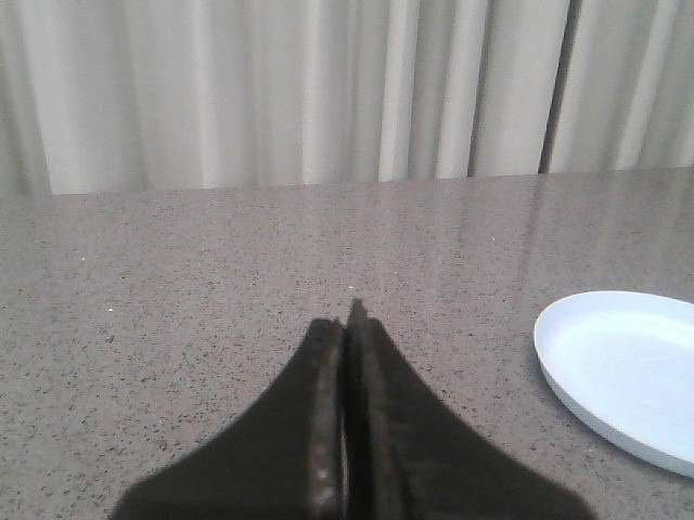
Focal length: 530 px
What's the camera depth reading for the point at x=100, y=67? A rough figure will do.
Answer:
Approximately 63 centimetres
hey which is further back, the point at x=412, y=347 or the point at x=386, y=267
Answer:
The point at x=386, y=267
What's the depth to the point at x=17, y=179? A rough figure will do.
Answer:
Approximately 67 centimetres
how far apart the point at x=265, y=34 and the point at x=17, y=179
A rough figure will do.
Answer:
Approximately 36 centimetres
